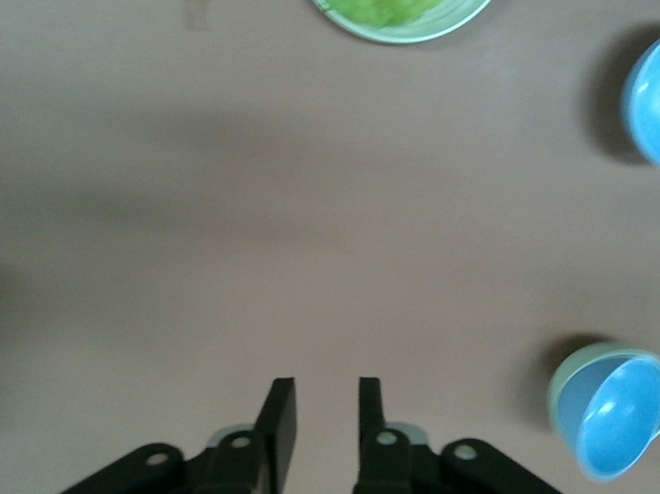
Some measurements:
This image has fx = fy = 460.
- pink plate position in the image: Not found
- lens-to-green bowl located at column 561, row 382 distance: 48.4 cm
